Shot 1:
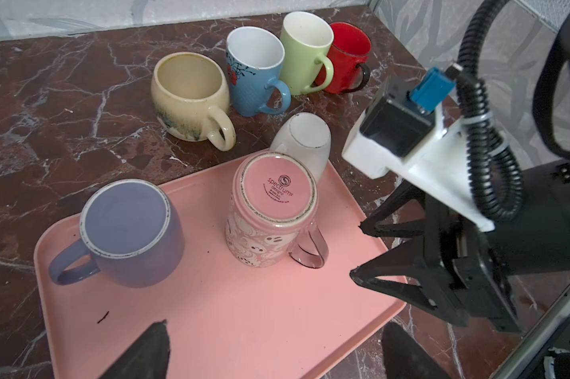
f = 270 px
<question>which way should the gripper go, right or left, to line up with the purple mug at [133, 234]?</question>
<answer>left</answer>
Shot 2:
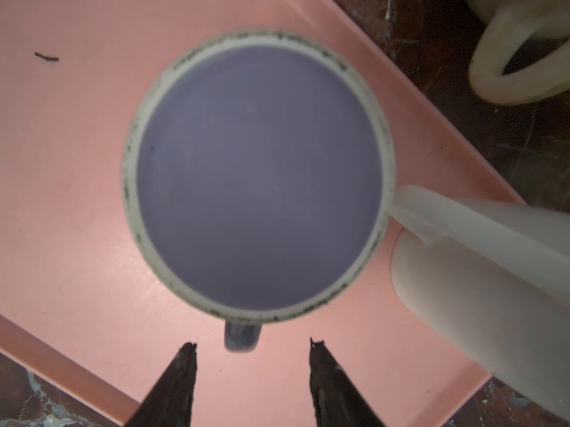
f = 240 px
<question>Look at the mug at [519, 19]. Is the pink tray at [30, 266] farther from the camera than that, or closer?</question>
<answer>farther</answer>
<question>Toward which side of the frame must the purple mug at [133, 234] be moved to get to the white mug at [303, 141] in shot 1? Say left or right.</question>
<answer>right</answer>
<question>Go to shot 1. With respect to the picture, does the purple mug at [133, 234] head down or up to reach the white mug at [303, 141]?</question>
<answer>up</answer>
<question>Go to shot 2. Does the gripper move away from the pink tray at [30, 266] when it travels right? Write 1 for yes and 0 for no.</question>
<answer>1</answer>
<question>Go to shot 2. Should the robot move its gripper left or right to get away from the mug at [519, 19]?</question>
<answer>left</answer>
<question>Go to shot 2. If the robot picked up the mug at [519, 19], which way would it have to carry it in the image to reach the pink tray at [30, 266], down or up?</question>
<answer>down</answer>
